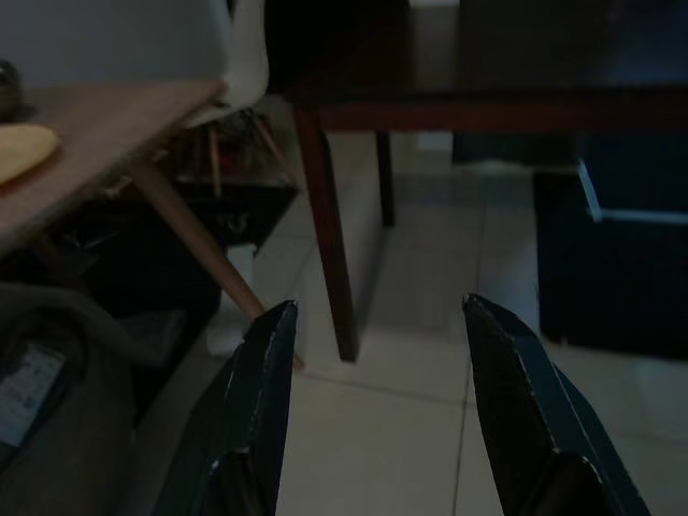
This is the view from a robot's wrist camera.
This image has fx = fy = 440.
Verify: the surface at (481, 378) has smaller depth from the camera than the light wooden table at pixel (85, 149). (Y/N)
Y
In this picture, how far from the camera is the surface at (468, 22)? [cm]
about 90.0 centimetres
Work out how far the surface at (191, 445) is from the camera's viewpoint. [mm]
about 71 millimetres
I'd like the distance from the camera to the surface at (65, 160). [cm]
about 53.5 centimetres
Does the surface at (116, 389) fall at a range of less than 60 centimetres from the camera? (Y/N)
N
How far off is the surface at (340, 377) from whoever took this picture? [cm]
about 103.9 centimetres
